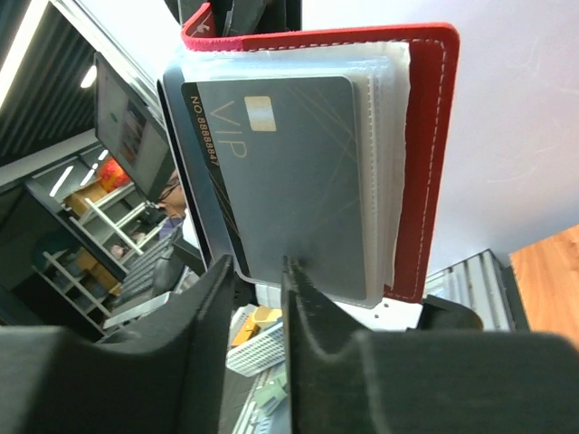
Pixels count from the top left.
Q1. Compared to pixel x=453, y=221, how much farther from the lens is pixel x=128, y=191? (Unit: cm) A rough figure will do. Format: JSON
A1. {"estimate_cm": 390}

Q2. Estimate how far from the lens pixel x=431, y=349 is. (Unit: cm) A rough figure will do. Format: JSON
A2. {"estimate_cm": 3}

Q3. If you measured from the camera, would pixel x=130, y=200 or pixel x=531, y=242 be closer? Format: JSON
A3. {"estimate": "pixel x=531, y=242"}

Q4. I'd like to know the distance between pixel x=130, y=200 and pixel x=431, y=349. (Unit: cm) A rough figure will do. Format: JSON
A4. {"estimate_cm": 500}

Q5. Tell me: pixel x=285, y=70 or pixel x=461, y=263, which is nearer the camera? Format: JSON
A5. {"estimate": "pixel x=285, y=70"}

Q6. From pixel x=461, y=263, how far is pixel x=453, y=221? (Unit: cm) A rough figure will do. Format: JSON
A6. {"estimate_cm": 9}

